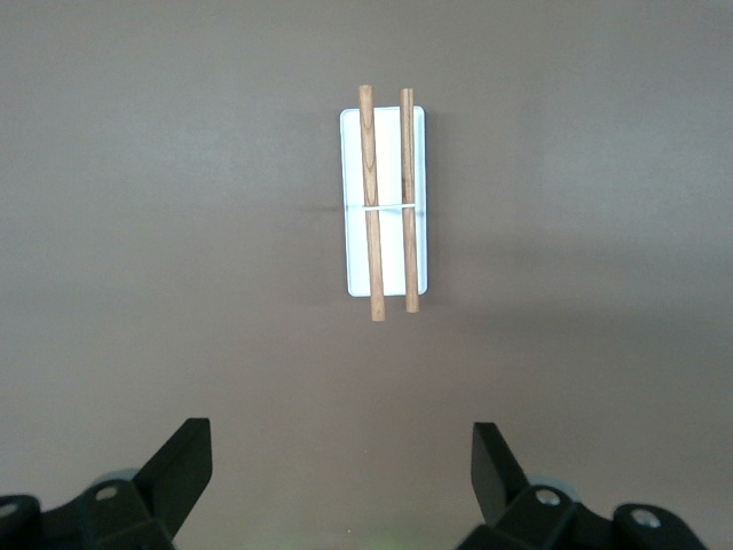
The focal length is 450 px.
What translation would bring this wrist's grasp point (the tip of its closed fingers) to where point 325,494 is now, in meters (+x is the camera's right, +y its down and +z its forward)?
(-0.056, 0.257, 0.493)

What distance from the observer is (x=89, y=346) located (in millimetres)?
621

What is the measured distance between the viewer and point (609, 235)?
583 millimetres

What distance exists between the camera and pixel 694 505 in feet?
2.133

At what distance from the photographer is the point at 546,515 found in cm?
9.9

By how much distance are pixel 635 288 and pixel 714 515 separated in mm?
373

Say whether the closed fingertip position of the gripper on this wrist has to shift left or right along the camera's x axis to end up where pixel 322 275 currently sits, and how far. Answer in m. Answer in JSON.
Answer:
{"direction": "left", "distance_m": 0.054}

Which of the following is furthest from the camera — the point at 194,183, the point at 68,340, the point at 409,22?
the point at 68,340

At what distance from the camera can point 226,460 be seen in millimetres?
650

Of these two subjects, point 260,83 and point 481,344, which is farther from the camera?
point 481,344

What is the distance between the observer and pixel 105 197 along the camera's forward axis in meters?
0.583

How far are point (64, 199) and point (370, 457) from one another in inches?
21.65

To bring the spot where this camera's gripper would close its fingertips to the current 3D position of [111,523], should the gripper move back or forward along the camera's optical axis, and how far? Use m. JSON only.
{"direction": "back", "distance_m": 0.068}

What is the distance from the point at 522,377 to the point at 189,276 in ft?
1.576

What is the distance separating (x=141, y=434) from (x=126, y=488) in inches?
24.68

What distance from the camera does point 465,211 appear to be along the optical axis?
58.0cm

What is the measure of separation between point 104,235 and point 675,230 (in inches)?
29.87

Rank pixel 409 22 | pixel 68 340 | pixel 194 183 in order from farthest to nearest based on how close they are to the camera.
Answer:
pixel 68 340, pixel 194 183, pixel 409 22

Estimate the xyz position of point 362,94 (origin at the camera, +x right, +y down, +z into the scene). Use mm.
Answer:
(-7, -183, 436)

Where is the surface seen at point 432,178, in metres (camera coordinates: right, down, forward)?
(0.080, -0.131, 0.573)

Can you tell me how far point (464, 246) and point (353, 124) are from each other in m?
0.213

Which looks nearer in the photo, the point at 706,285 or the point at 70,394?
the point at 706,285

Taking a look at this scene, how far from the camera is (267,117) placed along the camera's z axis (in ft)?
1.845

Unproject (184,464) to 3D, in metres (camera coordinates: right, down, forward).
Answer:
(-0.055, 0.055, 0.132)

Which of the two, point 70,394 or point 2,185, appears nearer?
point 2,185

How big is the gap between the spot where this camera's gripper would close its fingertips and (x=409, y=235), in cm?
37.4

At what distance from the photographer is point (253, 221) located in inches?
23.10
